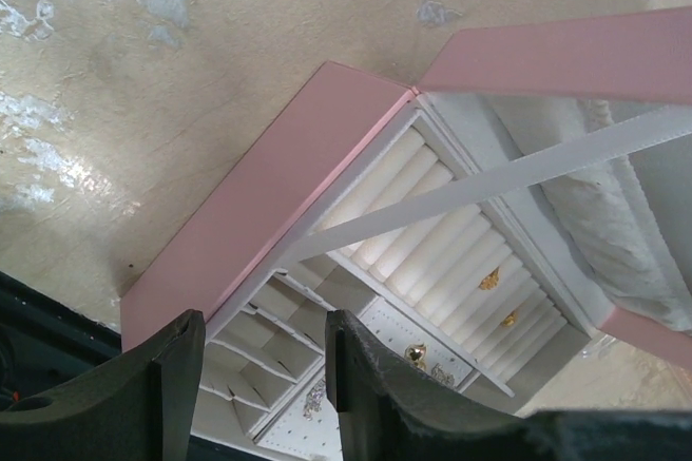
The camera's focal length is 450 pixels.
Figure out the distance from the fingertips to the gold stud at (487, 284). 6.0 inches.
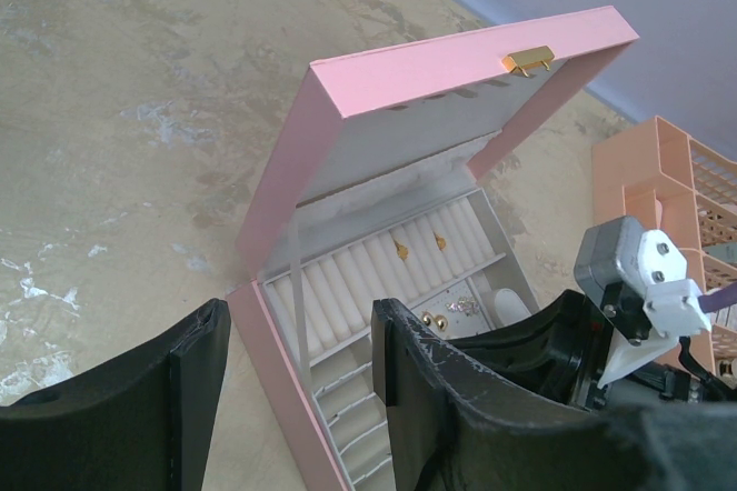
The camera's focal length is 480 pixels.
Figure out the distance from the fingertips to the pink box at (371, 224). 8.8 inches.
